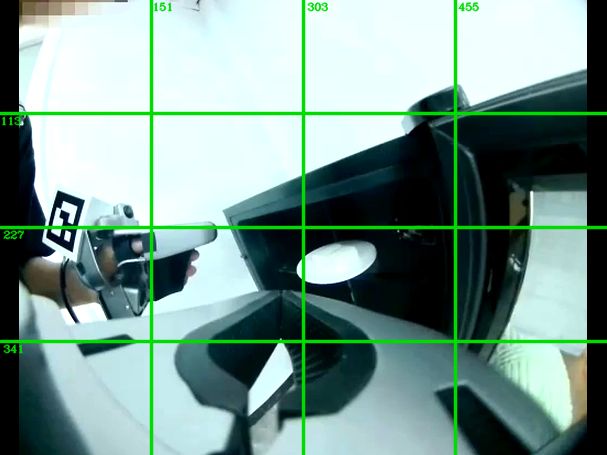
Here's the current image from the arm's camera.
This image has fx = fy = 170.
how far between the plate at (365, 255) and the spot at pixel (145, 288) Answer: 32.4 centimeters
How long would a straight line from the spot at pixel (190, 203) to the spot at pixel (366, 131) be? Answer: 71.7 centimeters
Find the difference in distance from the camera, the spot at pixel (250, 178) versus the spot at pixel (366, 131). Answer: 23.7 centimeters
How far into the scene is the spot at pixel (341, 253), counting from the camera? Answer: 30.7 centimeters
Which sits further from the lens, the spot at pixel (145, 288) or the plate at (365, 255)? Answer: the plate at (365, 255)
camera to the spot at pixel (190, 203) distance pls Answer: 56.1 centimeters
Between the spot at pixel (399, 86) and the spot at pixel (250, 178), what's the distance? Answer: 71.8 centimeters
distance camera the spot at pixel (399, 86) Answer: 39.2 centimeters
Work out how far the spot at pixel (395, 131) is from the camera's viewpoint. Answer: 47.2 centimeters
